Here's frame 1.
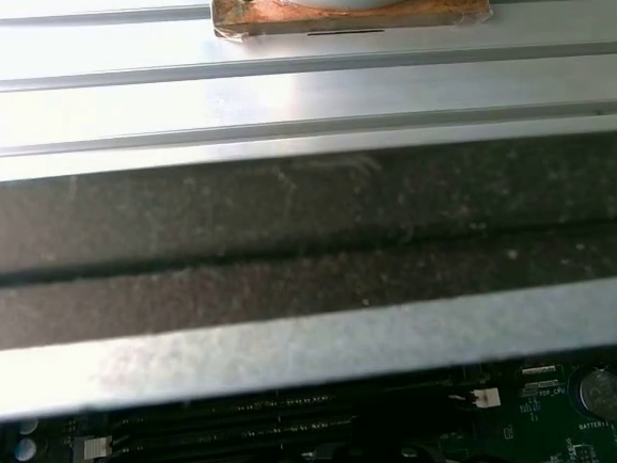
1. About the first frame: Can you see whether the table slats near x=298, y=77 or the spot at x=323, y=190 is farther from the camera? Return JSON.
{"estimate": "table slats near x=298, y=77"}
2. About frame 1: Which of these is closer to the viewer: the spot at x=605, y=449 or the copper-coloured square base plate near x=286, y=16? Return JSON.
{"estimate": "spot at x=605, y=449"}
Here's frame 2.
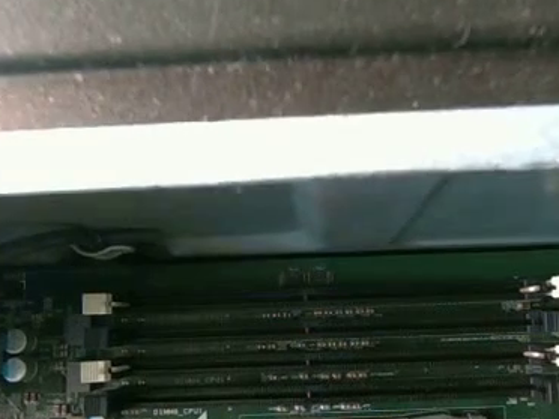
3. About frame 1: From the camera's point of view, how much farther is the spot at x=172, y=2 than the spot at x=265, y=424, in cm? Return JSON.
{"estimate_cm": 7.4}
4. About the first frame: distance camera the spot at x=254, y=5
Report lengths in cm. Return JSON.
{"estimate_cm": 23.3}
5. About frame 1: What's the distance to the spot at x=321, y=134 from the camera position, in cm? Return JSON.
{"estimate_cm": 22.2}
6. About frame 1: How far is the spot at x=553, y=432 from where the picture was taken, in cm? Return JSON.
{"estimate_cm": 16.9}
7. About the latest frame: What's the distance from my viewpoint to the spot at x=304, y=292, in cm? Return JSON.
{"estimate_cm": 19.2}
